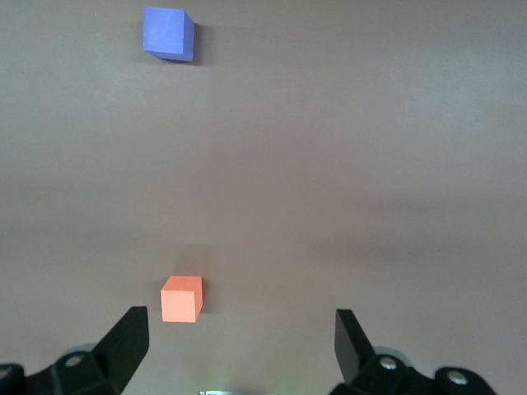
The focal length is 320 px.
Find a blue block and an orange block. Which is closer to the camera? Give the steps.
Blue block: at (167, 26), depth: about 45.8 cm
Orange block: at (182, 296), depth: about 56.7 cm
Comparison: 45.8 < 56.7
Closer to the camera: blue block
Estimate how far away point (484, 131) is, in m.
0.55
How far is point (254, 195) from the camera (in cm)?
58.0
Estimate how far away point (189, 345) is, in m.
0.66
